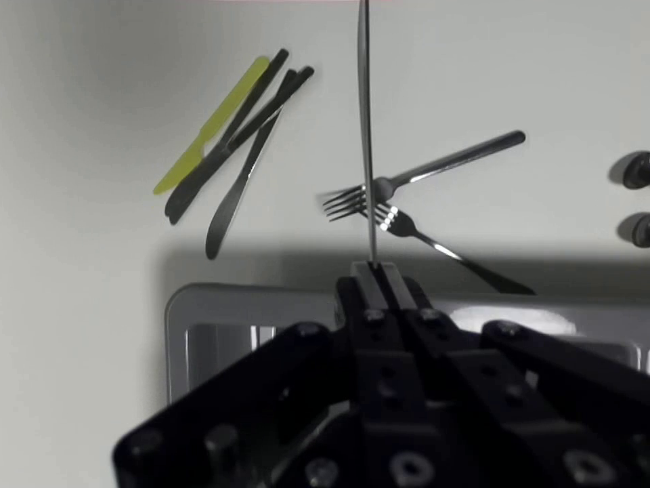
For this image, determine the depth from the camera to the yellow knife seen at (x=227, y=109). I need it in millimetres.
Estimated at 470 mm.
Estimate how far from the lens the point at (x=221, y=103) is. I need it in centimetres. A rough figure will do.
Close to 47 cm.
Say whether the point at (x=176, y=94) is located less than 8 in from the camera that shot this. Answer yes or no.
no
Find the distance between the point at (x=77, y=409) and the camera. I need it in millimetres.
514 mm, roughly.
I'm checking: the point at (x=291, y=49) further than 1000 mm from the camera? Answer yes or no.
no
